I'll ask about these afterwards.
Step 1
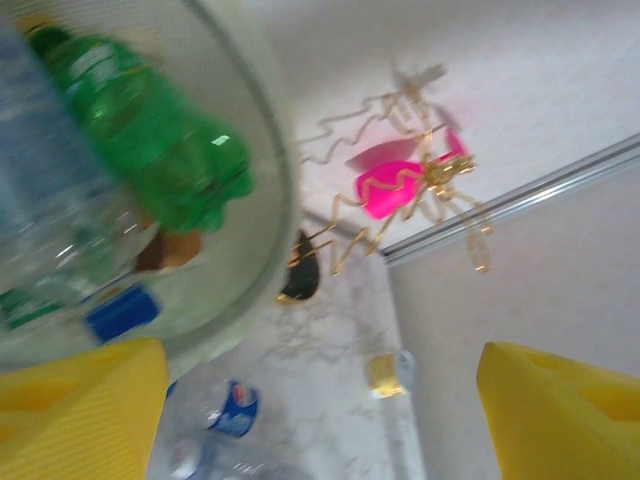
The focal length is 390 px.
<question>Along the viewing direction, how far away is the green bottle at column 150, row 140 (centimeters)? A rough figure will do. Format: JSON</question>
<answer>{"answer_cm": 18}</answer>
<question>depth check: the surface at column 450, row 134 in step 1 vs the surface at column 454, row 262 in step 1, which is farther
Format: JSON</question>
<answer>{"answer": "surface at column 454, row 262 in step 1"}</answer>
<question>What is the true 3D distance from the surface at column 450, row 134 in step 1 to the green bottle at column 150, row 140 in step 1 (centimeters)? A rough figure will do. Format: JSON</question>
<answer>{"answer_cm": 49}</answer>
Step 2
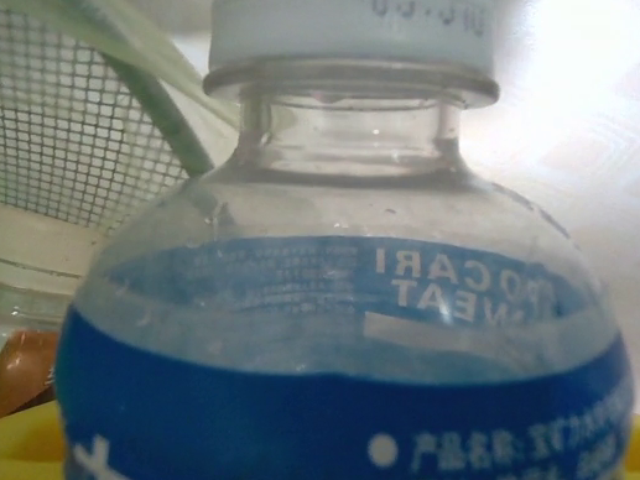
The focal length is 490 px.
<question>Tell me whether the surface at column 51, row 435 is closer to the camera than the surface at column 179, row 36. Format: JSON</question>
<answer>{"answer": true}</answer>
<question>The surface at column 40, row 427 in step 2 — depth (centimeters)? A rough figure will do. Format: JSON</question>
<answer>{"answer_cm": 7}</answer>
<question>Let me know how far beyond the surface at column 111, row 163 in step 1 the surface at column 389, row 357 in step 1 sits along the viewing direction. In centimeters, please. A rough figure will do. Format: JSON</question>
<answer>{"answer_cm": 52}</answer>
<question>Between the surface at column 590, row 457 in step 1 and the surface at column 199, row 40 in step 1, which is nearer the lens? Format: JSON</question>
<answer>{"answer": "surface at column 590, row 457 in step 1"}</answer>
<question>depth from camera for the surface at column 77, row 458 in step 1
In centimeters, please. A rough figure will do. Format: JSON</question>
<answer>{"answer_cm": 6}</answer>
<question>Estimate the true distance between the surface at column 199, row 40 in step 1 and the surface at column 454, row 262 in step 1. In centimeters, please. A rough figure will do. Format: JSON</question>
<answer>{"answer_cm": 74}</answer>
